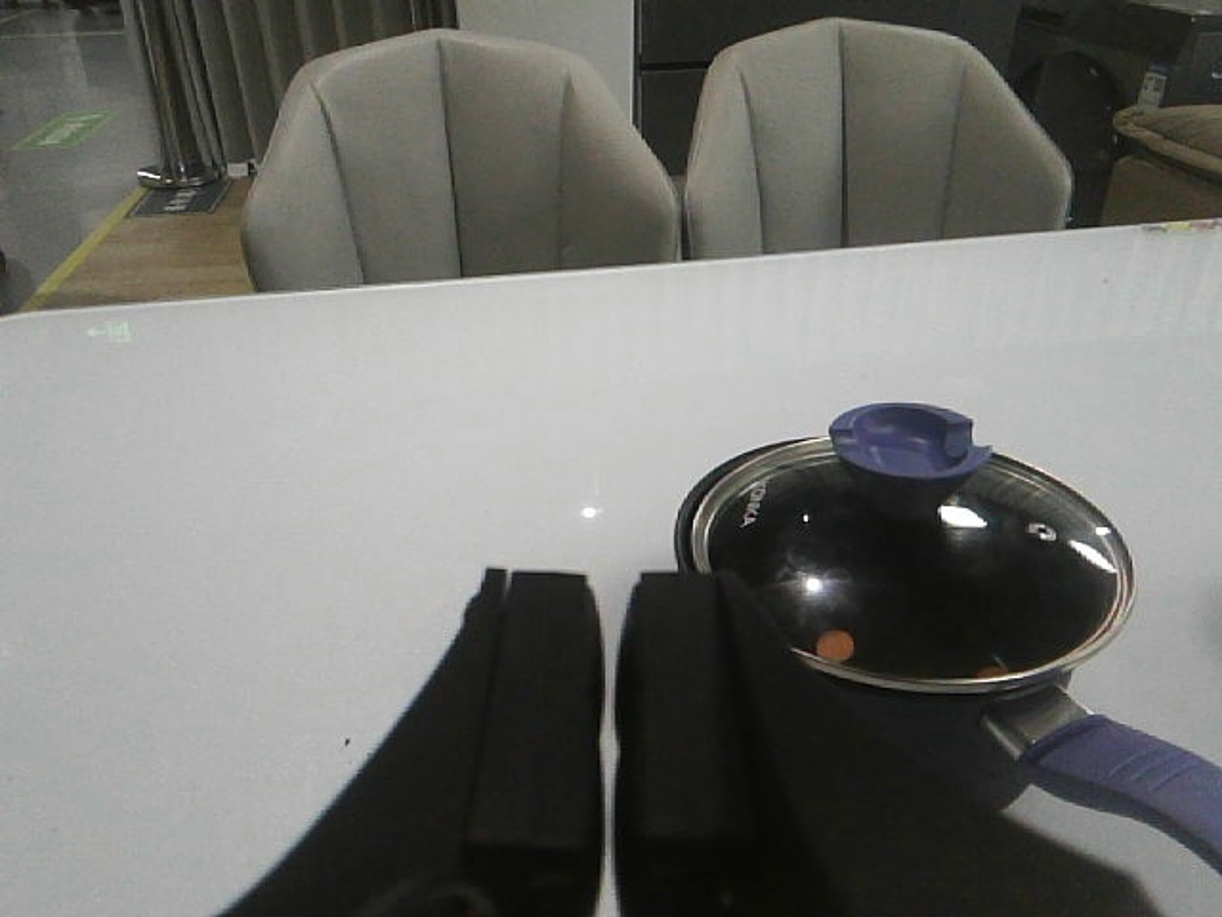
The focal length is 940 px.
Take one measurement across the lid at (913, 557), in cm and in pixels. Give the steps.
Actual span ≈ 16.7 cm
Endpoints: (756, 449), (1069, 664)
Apparent span = √((1069 - 756)² + (664 - 449)²) = 380 px
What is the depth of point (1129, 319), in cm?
78.5
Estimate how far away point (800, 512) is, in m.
0.404
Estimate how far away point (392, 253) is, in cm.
107.2
